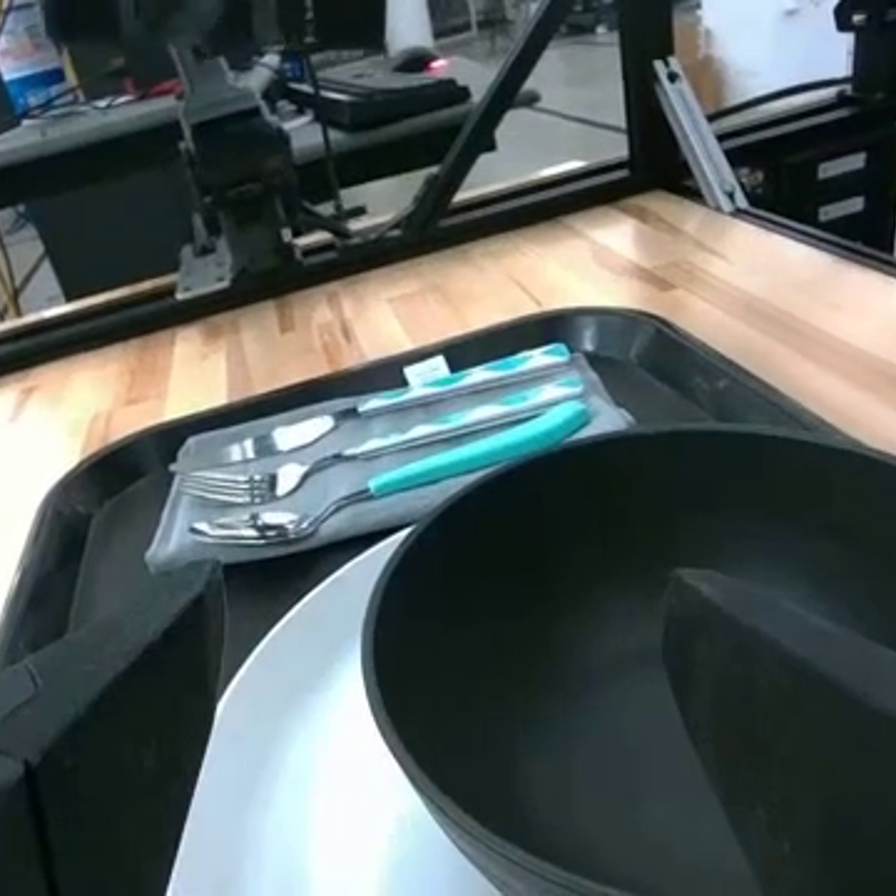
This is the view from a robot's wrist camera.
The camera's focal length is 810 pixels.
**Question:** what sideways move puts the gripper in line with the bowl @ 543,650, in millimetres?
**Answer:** Should be 42 millimetres right.

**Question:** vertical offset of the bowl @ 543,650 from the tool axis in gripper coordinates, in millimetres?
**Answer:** It's 84 millimetres down.

